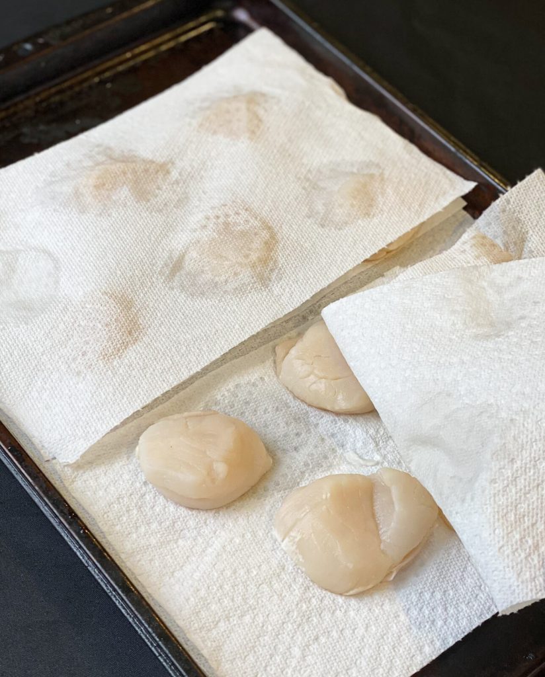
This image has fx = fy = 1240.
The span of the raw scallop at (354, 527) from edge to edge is 0.05 metres.
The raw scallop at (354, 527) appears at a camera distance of 0.39 metres.
